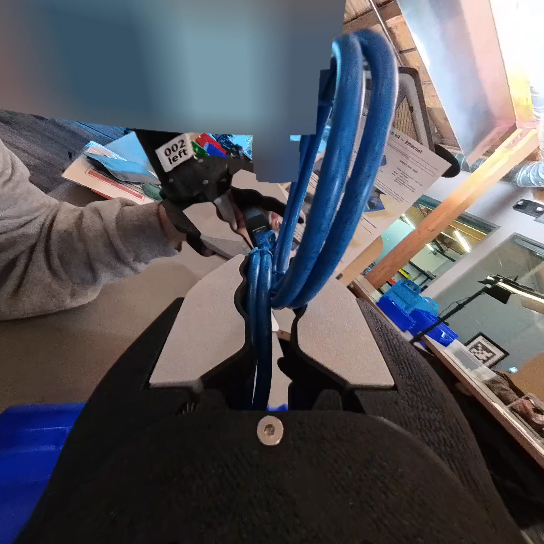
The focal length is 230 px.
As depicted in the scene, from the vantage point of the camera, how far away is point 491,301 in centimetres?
303.6

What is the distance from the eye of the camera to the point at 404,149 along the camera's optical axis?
0.54 metres

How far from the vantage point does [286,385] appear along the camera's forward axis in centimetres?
51.1

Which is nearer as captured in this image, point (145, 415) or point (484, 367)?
point (145, 415)

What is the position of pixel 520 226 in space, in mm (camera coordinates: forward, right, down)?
(3051, 3320, -612)

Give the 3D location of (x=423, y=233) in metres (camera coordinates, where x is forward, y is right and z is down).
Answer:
(2.662, 1.763, -0.448)

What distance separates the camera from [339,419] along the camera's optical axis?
0.05m

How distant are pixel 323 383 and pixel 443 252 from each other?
498.6cm

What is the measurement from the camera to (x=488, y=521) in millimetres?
41

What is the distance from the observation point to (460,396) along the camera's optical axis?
4.164 feet

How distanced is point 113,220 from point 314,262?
321mm

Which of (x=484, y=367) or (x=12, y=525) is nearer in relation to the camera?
(x=12, y=525)

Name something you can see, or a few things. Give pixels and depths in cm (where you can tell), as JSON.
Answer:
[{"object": "adapter", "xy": [254, 218], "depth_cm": 21.9}, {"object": "cable", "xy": [347, 176]}, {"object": "beige table", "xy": [88, 338], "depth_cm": 32.0}, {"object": "printed sheet", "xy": [412, 170], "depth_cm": 54.8}]

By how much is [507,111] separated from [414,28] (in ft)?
4.63

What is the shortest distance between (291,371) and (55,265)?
13.47 inches

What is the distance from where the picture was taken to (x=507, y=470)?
1.06 m

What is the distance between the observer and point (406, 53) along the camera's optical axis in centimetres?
331.8

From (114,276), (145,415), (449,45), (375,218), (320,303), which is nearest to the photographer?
(145,415)
